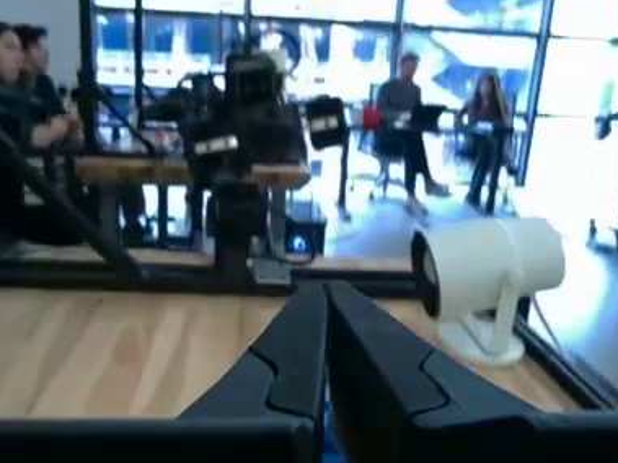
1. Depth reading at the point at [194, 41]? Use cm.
Roughly 389.6 cm
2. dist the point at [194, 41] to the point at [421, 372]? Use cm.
Roughly 418.0 cm
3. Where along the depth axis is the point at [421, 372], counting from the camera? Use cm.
Roughly 6.9 cm
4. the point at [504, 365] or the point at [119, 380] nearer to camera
The point at [119, 380]
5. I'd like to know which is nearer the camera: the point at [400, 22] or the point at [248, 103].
The point at [248, 103]
